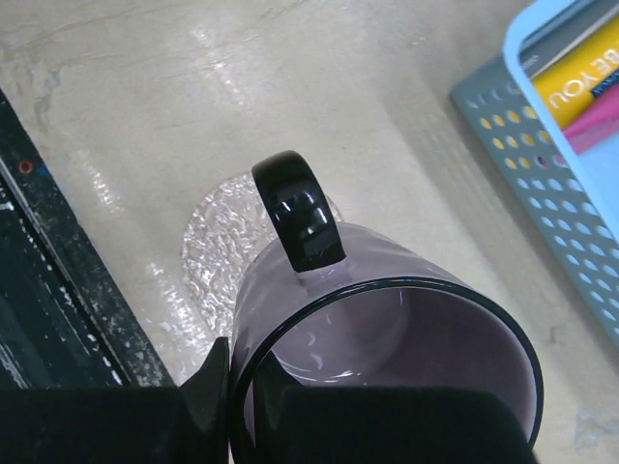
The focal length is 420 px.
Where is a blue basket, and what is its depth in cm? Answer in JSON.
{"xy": [582, 193], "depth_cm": 20.9}
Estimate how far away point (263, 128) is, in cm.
28.3
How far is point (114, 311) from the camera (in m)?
0.306
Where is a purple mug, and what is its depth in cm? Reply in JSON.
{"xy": [364, 318], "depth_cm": 16.8}
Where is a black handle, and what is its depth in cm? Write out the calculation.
Pixel: (292, 195)
Opposite edges: (273, 155), (324, 266)
Size in the image = √((324 − 273)² + (266 − 155)²) = 122 px
True size ≈ 3.4 cm
Depth = focal length × true size / size in the image = 420 × 3.4 / 122 = 11.7 cm
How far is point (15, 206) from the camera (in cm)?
29.5
